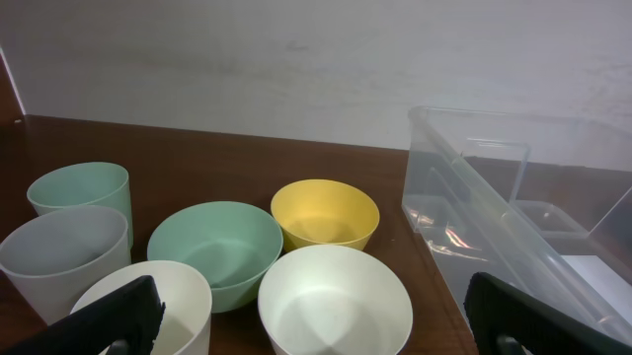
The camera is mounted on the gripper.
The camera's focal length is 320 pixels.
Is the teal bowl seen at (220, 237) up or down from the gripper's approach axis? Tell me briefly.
It's down.
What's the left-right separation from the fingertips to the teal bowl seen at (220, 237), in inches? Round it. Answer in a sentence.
The left/right displacement of the teal bowl seen at (220, 237) relative to the tool tip is 4 inches to the left.
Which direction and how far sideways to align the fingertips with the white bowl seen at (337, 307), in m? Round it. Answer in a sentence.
Taken left-right from the claw, the white bowl seen at (337, 307) is located 0.02 meters to the right.
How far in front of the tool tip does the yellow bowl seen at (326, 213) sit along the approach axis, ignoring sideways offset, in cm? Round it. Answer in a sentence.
Looking down the gripper's axis, the fingertips are behind the yellow bowl seen at (326, 213) by 28 centimeters.
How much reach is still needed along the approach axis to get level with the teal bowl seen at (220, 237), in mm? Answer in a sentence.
The axial distance from the jaws to the teal bowl seen at (220, 237) is 213 millimeters.
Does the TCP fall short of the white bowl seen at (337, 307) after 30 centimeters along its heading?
No
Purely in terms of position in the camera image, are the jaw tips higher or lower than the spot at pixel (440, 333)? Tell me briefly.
In the camera image, the jaw tips appear higher than the spot at pixel (440, 333).
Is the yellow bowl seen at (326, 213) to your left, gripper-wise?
No
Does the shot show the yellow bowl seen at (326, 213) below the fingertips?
No.
